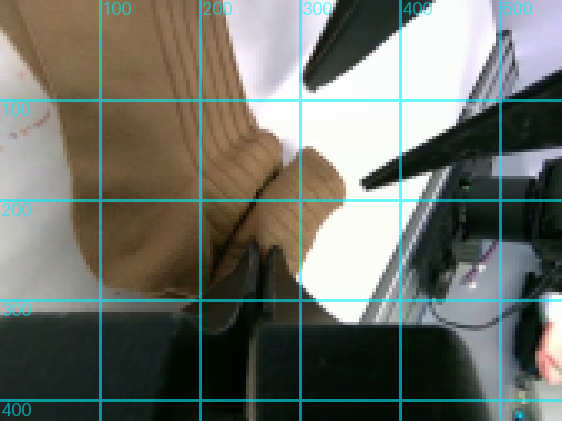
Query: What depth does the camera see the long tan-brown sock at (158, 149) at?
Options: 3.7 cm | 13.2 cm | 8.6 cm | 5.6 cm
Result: 13.2 cm
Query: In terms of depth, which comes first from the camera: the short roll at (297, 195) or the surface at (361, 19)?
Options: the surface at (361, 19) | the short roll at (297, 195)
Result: the surface at (361, 19)
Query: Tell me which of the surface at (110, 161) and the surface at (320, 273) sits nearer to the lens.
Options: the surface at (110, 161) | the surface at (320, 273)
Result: the surface at (110, 161)
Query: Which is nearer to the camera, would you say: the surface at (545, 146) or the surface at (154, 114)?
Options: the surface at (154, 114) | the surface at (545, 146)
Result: the surface at (545, 146)
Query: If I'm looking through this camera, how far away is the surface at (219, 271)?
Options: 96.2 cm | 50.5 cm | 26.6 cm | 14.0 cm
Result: 14.0 cm
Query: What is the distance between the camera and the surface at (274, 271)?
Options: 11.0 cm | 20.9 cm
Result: 11.0 cm
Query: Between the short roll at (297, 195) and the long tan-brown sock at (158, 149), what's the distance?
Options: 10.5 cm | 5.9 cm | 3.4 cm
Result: 5.9 cm
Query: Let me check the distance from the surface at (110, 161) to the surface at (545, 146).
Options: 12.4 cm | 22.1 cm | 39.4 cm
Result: 12.4 cm
